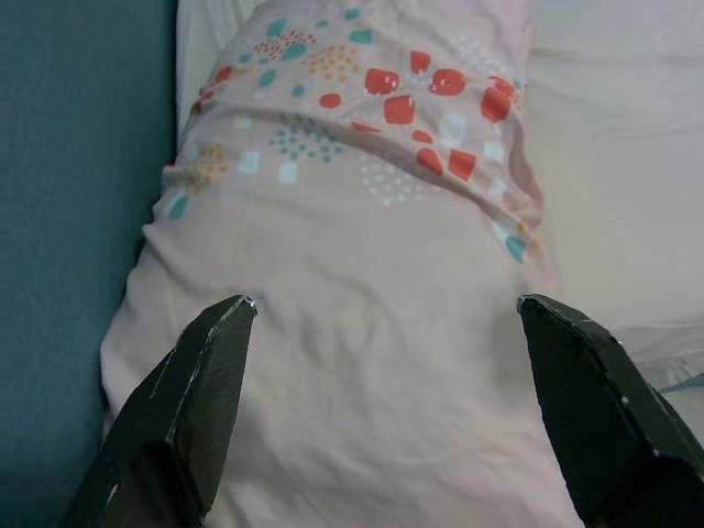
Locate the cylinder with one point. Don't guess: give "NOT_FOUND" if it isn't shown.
NOT_FOUND
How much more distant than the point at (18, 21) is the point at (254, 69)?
152 millimetres.
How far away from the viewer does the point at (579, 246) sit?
438 millimetres.
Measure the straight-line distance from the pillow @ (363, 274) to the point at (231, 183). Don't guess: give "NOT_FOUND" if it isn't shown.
135 millimetres.
